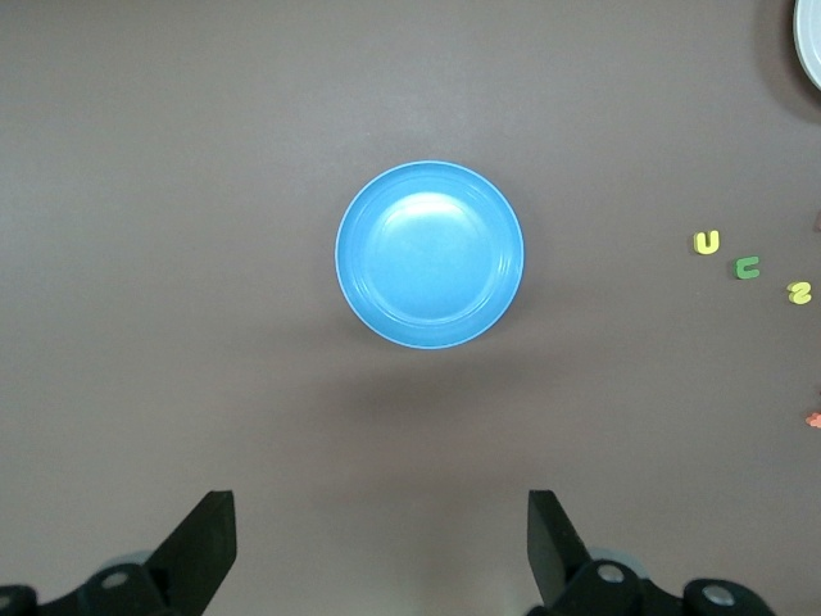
Query: How much does the wrist need to advance for the fingertips to be even with the blue plate near (429, 240)? A rough figure will do. Tell me briefly.
Result: 38 cm or so.
Query: gripper has to go right for the blue plate near (429, 240)?
Result: Yep.
Query: camera image wise should i go up or down to be aiming at the blue plate near (429, 240)
Tell me briefly.
Result: Needs to go up.
